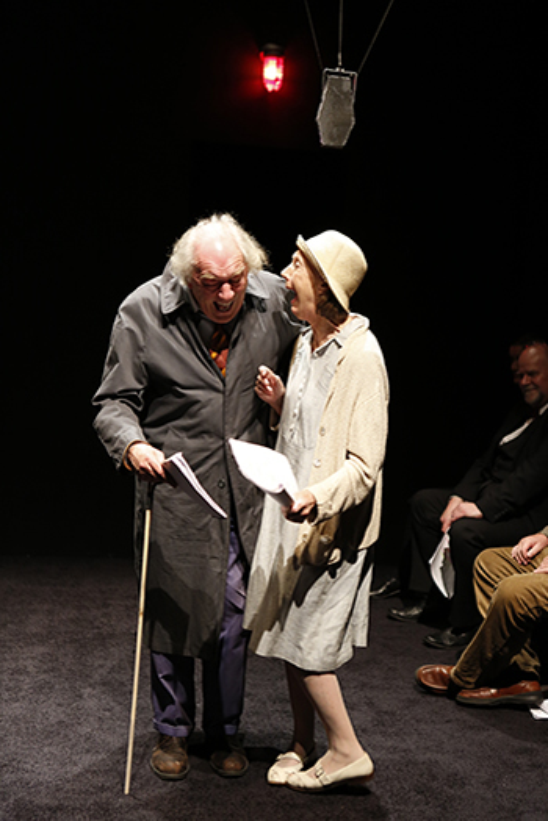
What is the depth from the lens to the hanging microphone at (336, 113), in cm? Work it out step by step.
Opposite edges: (337, 68), (333, 147)
Real span across the view ≈ 32.3 cm
Span in the image = sqrt((337 - 333)^2 + (147 - 68)^2) = 79 px
Focal length ≈ 890 px
Distance from the camera = focal length * real span / span in the image = 890 * 32.3 / 79 = 363.9 cm
